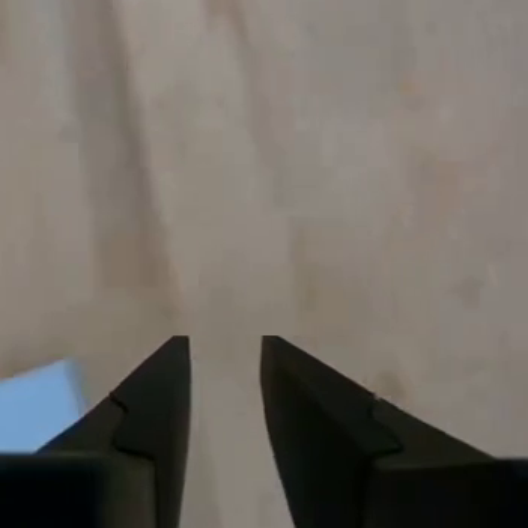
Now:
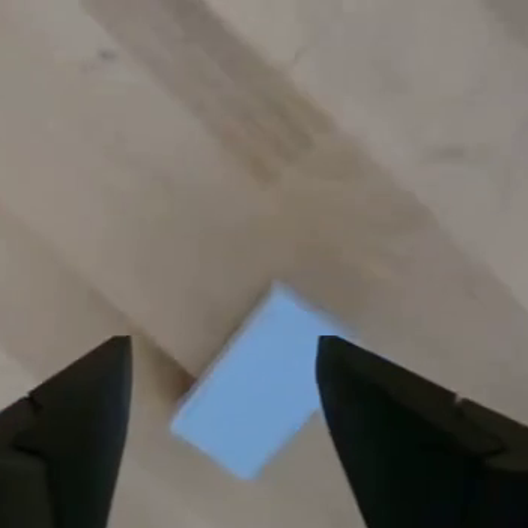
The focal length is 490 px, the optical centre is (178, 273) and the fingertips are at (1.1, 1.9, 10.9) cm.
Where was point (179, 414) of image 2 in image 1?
out of view
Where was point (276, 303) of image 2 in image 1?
[54, 371]
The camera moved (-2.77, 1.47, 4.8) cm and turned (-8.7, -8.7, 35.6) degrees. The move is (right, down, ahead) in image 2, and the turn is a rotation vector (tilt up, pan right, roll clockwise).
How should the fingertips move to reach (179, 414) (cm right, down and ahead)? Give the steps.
Same point in image 1: out of view, so can't triangulate
Estimated depth ≈ 16.5 cm
Right of the camera = (x − centre x) × depth ÷ focal length = (179 − 178) × 16.5 ÷ 490 = 0.0 cm
Down from the camera = (y − centre y) × depth ÷ focal length = (414 − 273) × 16.5 ÷ 490 = 4.7 cm
Offset = (right, down, depth) − fingertips = (0.0, 4.7, 16.5) − (1.1, 1.9, 10.9) = (-1.1, 2.8, 5.6) cm
Is that point where the fingertips would close? no
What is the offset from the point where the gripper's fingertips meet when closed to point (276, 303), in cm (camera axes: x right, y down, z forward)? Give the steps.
Same point in image 1: (54, 371)
Lens distortion: small
With the camera's turn undone = (54, 371) rotated by (8.7, 8.7, -35.6) degrees = (183, 328)
Disparity in x = 183 − 276 = -93 px
Pixels from centre = 183 − 178 = 5 px
Depth = (focal length × move right − pixels from centre × move ahead) ÷ disparity = (490 × (-2.77) − 5 × 4.8) ÷ (-93) = (-1357.3 − 24) ÷ (-93) = -1381.3 ÷ (-93) = 14.9 cm
Right of the camera = (x − centre x) × depth ÷ focal length = (276 − 178) × 14.9 ÷ 490 = 3.0 cm
Down from the camera = (y − centre y) × depth ÷ focal length = (303 − 273) × 14.9 ÷ 490 = 0.9 cm
Offset = (right, down, depth) − fingertips = (3.0, 0.9, 14.9) − (1.1, 1.9, 10.9) = (1.9, -1.0, 4.0) cm
Is that point where the fingertips would close? no
